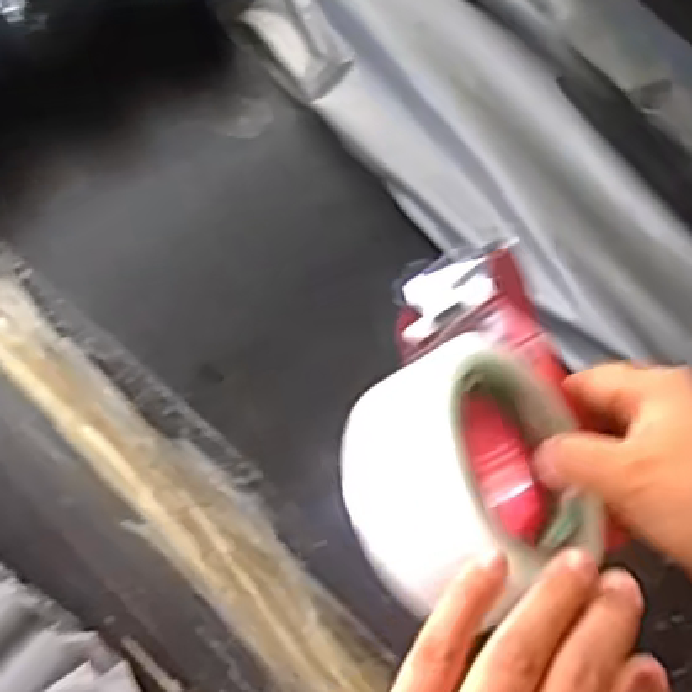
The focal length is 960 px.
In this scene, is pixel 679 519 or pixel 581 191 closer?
pixel 679 519

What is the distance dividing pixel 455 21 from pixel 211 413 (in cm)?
31.9

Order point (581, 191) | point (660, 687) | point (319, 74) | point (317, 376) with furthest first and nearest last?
point (319, 74), point (317, 376), point (581, 191), point (660, 687)

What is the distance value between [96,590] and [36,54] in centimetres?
44.5

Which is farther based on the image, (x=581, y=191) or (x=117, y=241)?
(x=117, y=241)

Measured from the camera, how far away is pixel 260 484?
0.618 metres

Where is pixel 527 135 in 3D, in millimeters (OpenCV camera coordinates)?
(119, -138, 614)

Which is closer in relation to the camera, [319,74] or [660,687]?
[660,687]

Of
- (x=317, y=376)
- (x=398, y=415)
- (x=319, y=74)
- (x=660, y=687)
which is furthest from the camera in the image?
(x=319, y=74)

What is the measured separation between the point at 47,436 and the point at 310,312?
17.9 centimetres

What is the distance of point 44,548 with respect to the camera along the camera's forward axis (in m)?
0.609

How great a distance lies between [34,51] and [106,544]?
16.65 inches

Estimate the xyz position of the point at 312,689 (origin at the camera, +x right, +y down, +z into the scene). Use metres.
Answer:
(-0.015, 0.178, 0.548)

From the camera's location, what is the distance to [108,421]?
2.134ft

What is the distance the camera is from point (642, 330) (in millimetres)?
541

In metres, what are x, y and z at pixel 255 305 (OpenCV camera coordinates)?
(-0.062, -0.030, 0.688)

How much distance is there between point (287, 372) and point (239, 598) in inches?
5.62

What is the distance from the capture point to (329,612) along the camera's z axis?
571 millimetres

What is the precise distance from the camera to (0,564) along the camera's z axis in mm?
585

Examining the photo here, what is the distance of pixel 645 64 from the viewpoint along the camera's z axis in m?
0.611

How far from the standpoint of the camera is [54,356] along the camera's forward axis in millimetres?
679

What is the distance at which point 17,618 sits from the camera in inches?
21.98

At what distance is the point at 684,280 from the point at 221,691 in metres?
0.335
